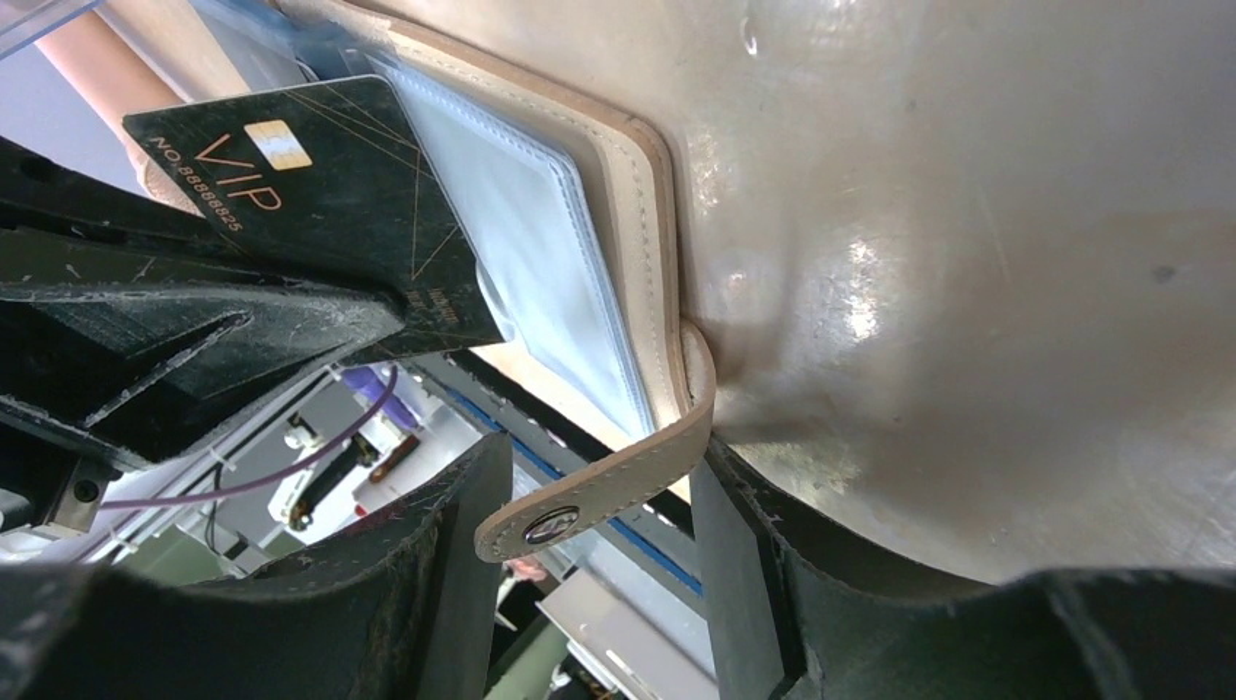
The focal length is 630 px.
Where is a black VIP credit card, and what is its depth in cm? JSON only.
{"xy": [298, 164], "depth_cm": 13.0}
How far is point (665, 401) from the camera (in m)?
0.130
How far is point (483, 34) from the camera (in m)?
0.091
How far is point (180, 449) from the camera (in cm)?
16.8
